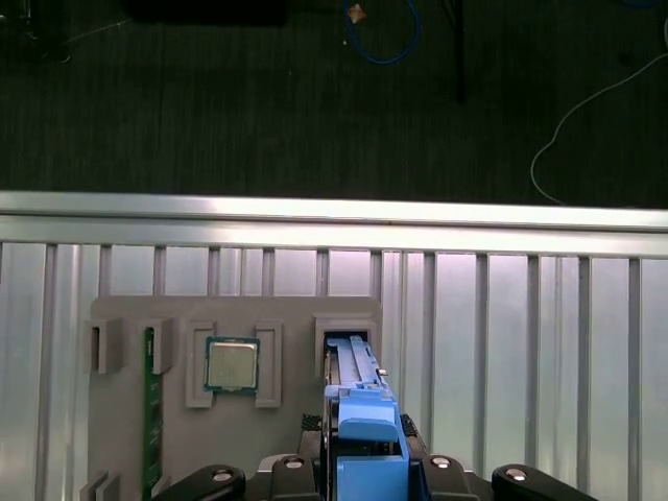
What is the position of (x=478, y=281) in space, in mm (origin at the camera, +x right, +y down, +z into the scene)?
(109, 20, 310)

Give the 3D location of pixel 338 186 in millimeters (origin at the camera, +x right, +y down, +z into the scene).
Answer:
(12, -187, 1125)

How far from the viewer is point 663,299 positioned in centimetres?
31.4

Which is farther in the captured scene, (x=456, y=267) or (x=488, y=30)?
(x=488, y=30)

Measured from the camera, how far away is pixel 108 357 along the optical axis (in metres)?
0.270

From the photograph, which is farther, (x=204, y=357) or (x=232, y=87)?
(x=232, y=87)

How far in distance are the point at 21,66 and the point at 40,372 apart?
3.911 feet

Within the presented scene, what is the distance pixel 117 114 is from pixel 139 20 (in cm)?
26.7

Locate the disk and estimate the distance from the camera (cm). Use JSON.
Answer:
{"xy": [361, 402], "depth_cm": 13.4}

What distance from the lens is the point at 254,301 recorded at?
0.292 m

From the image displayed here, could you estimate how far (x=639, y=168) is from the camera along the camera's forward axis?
1166 millimetres

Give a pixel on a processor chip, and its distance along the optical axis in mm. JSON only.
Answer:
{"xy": [232, 363], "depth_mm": 279}

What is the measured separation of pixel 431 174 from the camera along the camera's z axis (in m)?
1.136

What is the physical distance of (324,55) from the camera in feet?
3.728

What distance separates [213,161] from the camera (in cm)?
111.6

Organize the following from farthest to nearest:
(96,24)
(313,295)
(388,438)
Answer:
1. (96,24)
2. (313,295)
3. (388,438)

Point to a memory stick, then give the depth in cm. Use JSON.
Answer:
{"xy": [153, 407], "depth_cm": 27.7}

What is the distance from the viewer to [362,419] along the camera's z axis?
0.400 ft

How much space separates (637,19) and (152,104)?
1399 mm

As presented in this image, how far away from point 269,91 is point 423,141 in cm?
44.3
